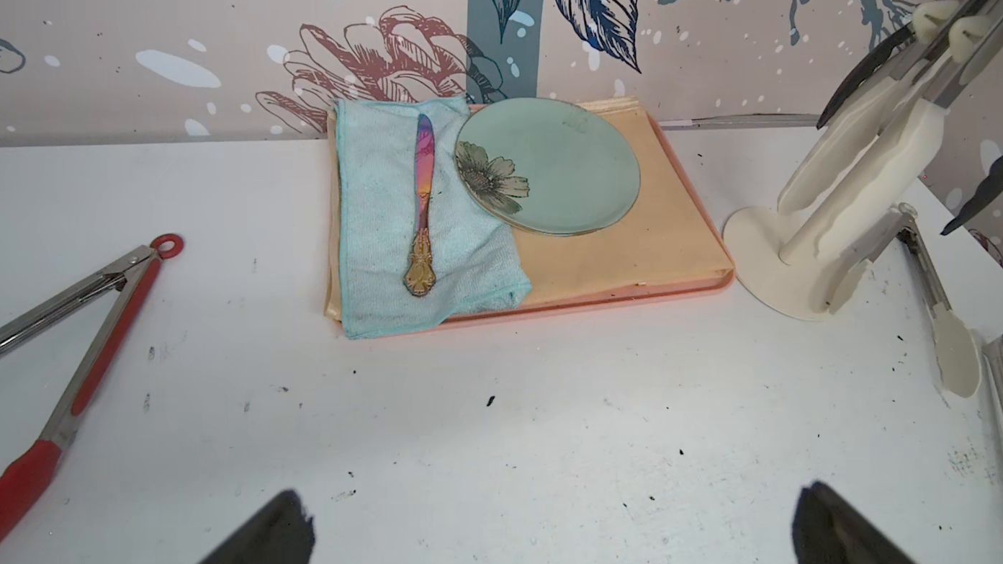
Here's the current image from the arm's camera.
Query: With an aperture of 300 mm, is the gripper wide enough for the teal plate near (543, 162)? True or false?
Result: True.
Query: Down or up in the picture: which way must the blue cloth near (482, 282) go to end up at the teal plate near (543, 162)?
Result: Up.
